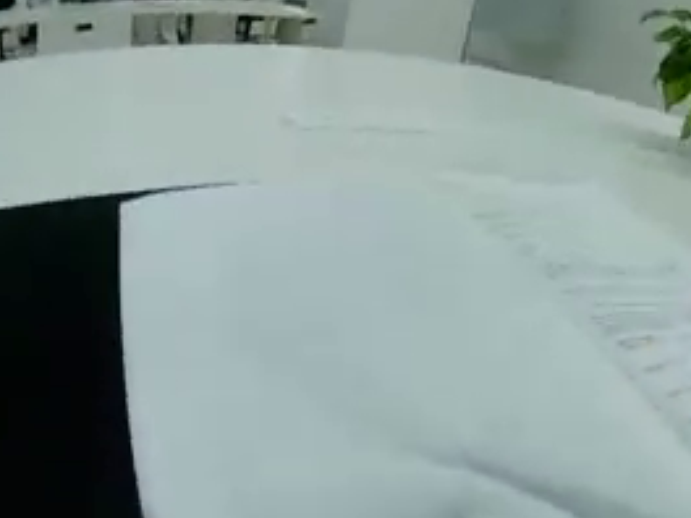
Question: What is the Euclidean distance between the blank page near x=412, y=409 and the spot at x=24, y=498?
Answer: 5.0 inches.

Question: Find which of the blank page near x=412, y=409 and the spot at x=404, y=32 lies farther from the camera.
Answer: The spot at x=404, y=32.

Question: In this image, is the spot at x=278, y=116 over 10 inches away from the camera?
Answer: Yes.

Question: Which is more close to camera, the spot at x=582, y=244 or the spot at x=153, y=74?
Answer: The spot at x=582, y=244.

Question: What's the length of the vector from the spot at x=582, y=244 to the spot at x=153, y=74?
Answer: 22.8 inches.

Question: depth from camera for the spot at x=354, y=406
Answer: 7.0 inches.

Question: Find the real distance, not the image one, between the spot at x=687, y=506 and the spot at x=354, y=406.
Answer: 4.7 inches.

